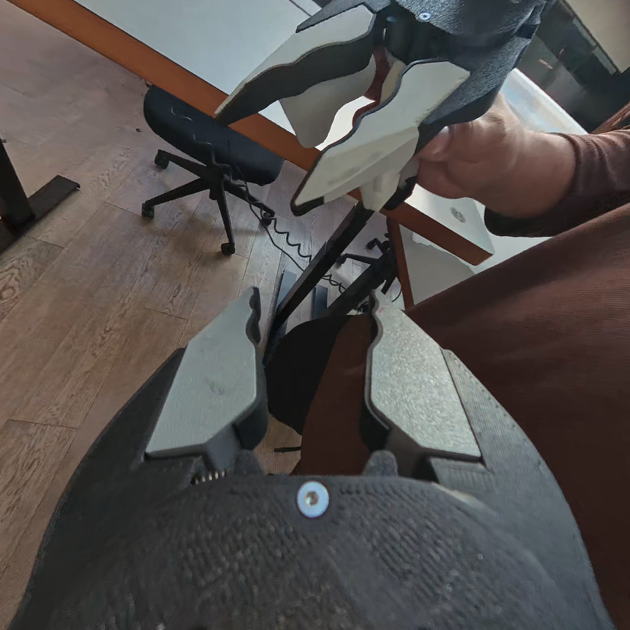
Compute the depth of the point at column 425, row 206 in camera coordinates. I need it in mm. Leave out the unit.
395
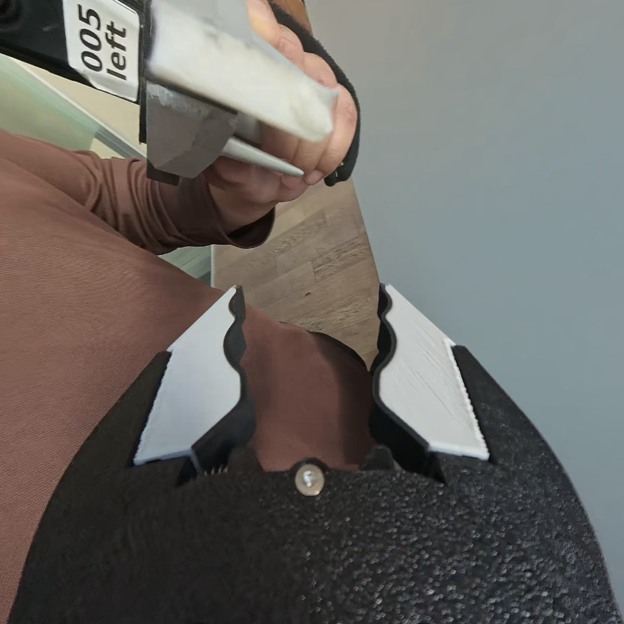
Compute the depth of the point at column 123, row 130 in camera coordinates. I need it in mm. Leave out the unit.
1932
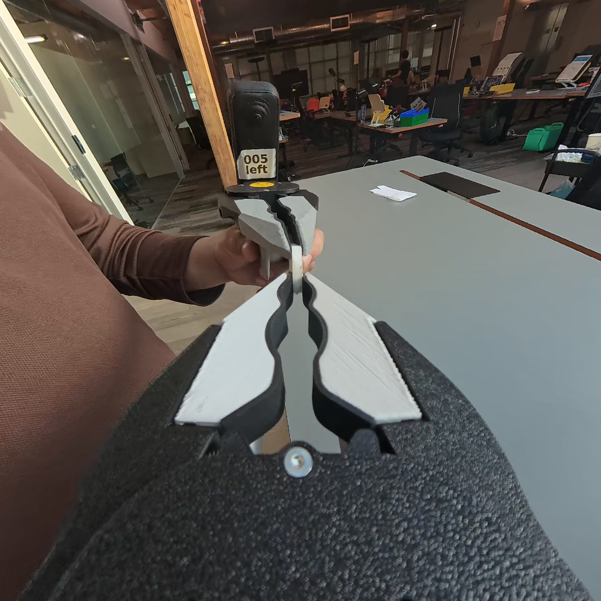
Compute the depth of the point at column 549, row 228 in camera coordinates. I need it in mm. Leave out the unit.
541
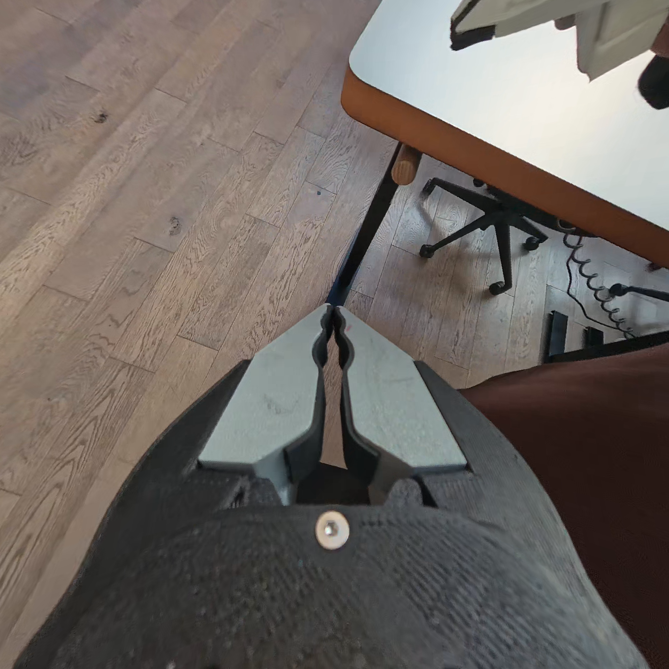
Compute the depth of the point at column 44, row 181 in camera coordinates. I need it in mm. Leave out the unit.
1113
